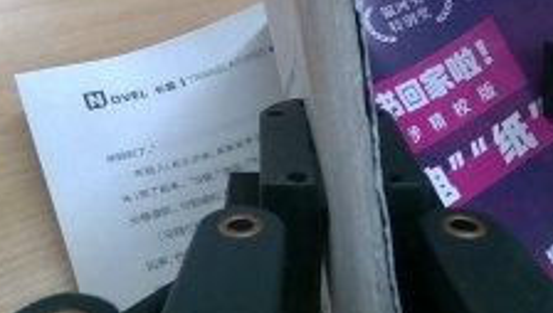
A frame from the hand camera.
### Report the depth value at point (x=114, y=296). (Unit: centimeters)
~14.2 cm

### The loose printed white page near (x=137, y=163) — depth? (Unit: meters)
~0.169 m

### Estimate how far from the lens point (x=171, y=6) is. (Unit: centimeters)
~22.6 cm

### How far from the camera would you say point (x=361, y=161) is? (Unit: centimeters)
~7.8 cm

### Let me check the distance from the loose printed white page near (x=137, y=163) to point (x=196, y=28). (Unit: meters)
~0.077 m

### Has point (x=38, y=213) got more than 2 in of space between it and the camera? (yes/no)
yes

